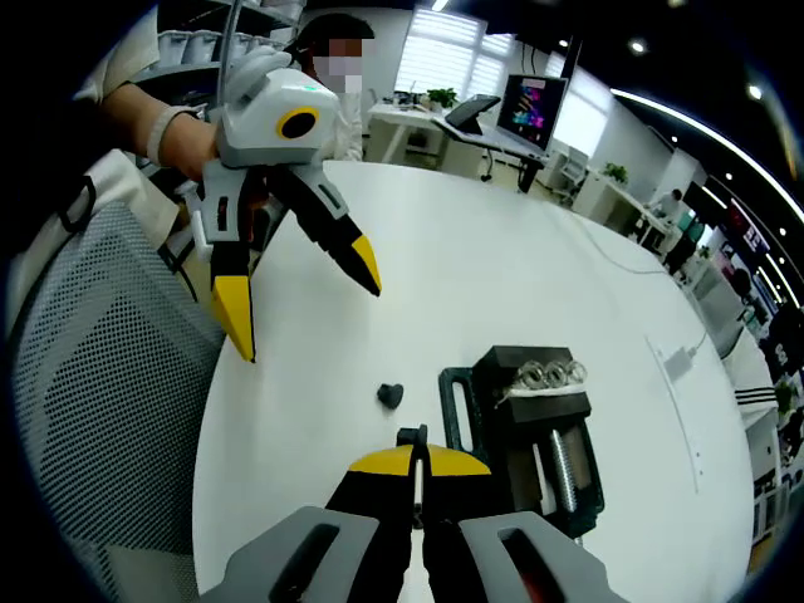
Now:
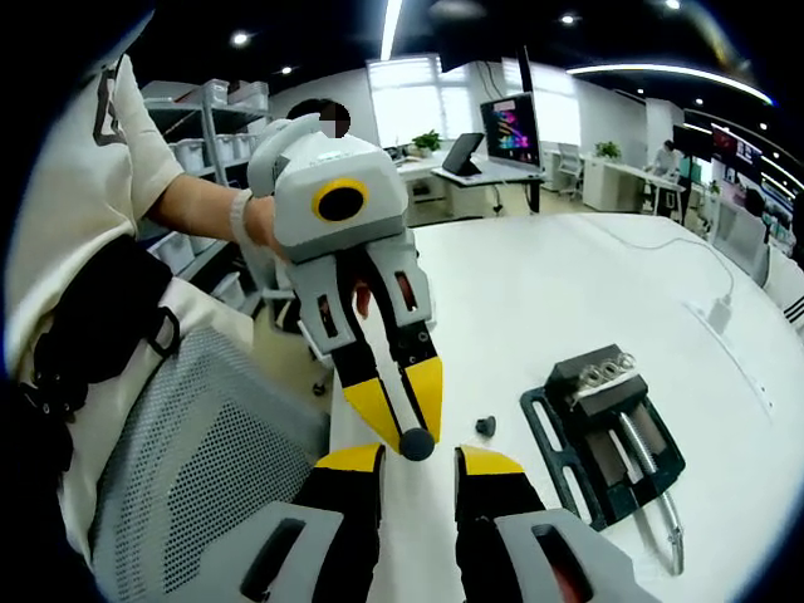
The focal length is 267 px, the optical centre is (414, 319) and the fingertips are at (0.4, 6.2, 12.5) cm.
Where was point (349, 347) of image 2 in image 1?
[231, 244]
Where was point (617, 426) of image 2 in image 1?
[544, 443]
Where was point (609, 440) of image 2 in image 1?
[531, 456]
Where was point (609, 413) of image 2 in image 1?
[540, 426]
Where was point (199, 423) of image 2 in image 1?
[87, 315]
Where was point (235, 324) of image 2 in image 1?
[155, 211]
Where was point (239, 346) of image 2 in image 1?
[149, 234]
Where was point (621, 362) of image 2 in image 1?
[570, 371]
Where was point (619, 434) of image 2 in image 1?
[544, 452]
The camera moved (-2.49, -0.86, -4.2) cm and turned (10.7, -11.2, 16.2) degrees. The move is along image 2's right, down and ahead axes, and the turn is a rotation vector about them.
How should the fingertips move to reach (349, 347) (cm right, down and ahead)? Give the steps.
In image 1: (231, 244)
Lens distortion: too large to triangulate
Depth by eye ~ 14.0 cm
Right of the camera = (x - centre x) * depth / focal length = (349 - 414) * 14.0 / 267 = -3.4 cm
Down from the camera = (y - centre y) * depth / focal length = (347 - 319) * 14.0 / 267 = 1.5 cm
From the fingertips = (right, down, depth) - fingertips = (-3.4, 1.5, 14.0) - (0.4, 6.2, 12.5) = (-3.8, -4.7, 1.5) cm
If I closed now, would that point be between the fingertips? no
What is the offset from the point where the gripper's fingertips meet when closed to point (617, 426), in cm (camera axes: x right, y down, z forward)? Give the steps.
In image 1: (544, 443)
Lens distortion: too large to triangulate
Depth by eye ~ 15.8 cm
Right of the camera ~ 16.6 cm
Down from the camera ~ 8.7 cm
From the fingertips = (right, down, depth) - fingertips = (16.6, 8.7, 15.8) - (0.4, 6.2, 12.5) = (16.2, 2.5, 3.3) cm
If I closed now, would that point be between the fingertips? no
